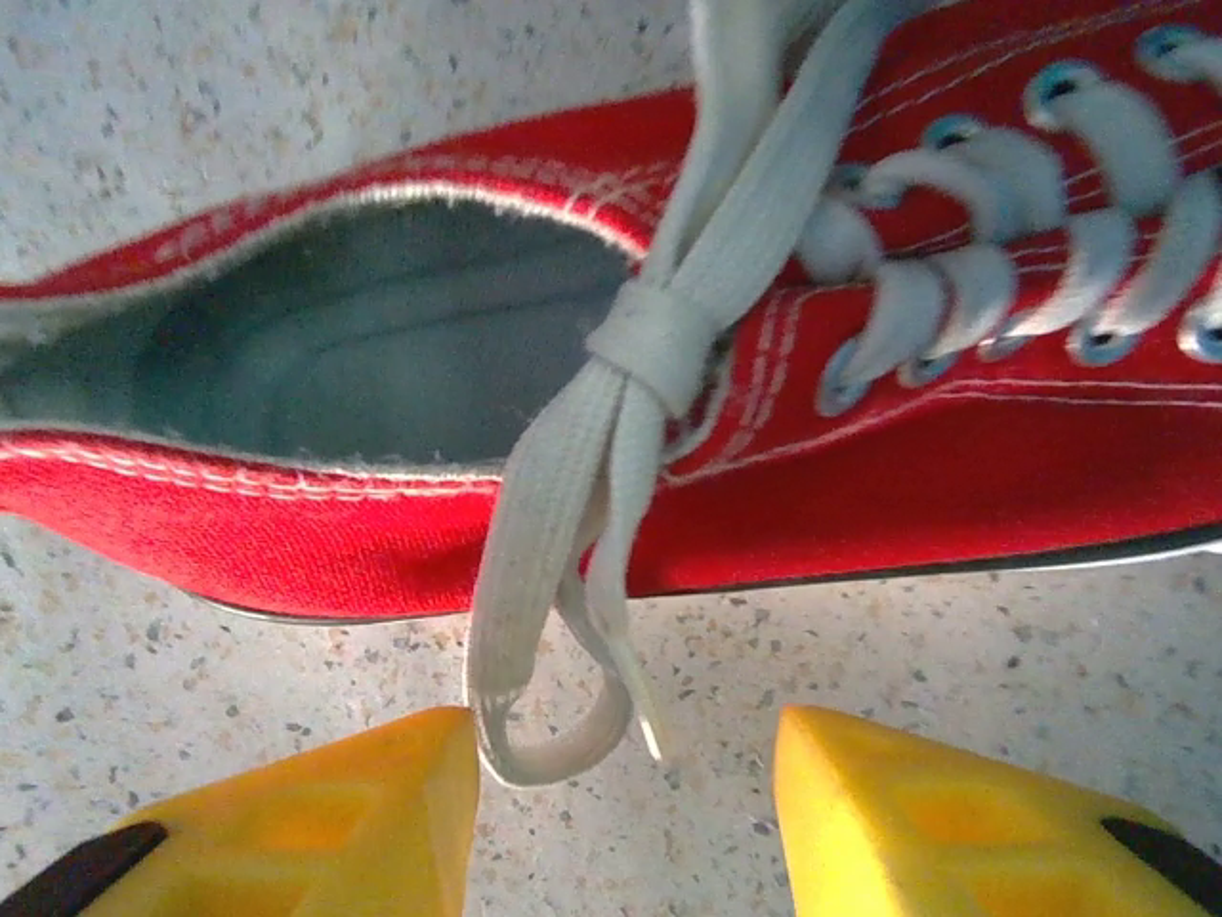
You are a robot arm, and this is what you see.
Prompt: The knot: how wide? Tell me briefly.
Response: It measures about 1.0 cm.

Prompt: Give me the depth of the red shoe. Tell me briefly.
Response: I'd say 10.3 cm.

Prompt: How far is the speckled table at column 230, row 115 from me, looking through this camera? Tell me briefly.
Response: The depth is 14.7 cm.

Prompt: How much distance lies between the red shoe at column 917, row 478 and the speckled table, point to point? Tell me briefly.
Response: I'd say 14.5 cm.

